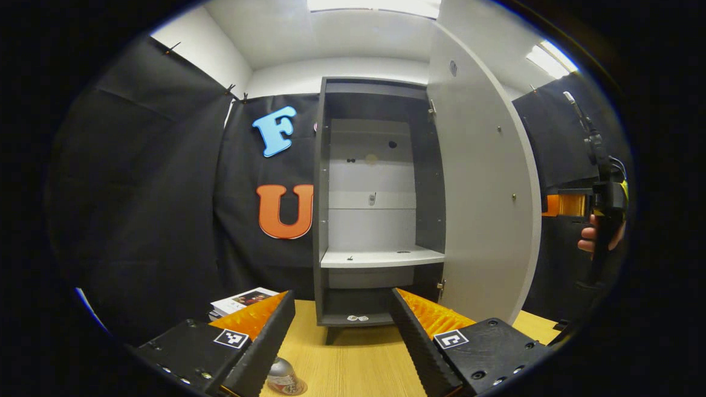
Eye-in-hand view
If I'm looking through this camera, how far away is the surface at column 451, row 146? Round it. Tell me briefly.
Close to 44cm.
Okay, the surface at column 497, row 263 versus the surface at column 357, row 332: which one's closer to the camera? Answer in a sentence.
The surface at column 497, row 263 is in front.
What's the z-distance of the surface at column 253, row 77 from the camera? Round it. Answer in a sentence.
Its depth is about 121cm.
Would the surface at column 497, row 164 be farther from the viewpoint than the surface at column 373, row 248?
No.
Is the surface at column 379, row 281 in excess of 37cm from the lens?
Yes.
